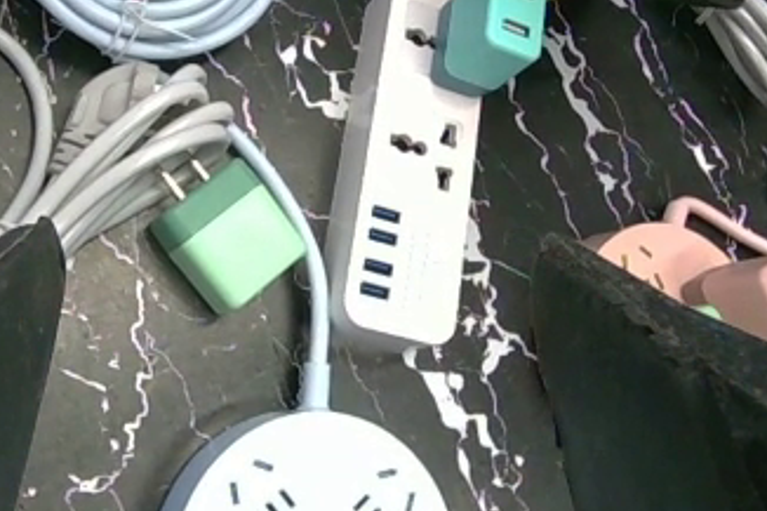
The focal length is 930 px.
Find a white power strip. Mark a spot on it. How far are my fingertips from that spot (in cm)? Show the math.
Where the fingertips would meet: pixel (291, 253), depth: about 14.9 cm
White power strip: pixel (401, 206), depth: about 36.9 cm
Forward = object depth - fingertip depth = 36.9 - 14.9 = 22.0 cm
Right of the fingertips: about 4.1 cm
Down from the fingertips: about 0.9 cm
Distance = sqrt(forward^2 + right^2 + down^2) = sqrt(22.0^2 + 4.1^2 + 0.9^2) = 22.4 cm
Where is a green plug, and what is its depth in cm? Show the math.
Position in the image: (229, 234)
Edge pixels: (193, 191), (267, 283)
Apparent size = sqrt((267 - 193)^2 + (283 - 191)^2) = 118 px
Physical size: about 4.4 cm
Distance from the camera = focal length * physical size / apparent size = 930 * 4.4 / 118 = 34.7 cm
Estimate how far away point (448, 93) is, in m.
0.39
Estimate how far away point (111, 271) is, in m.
0.35
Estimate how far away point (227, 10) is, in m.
0.37
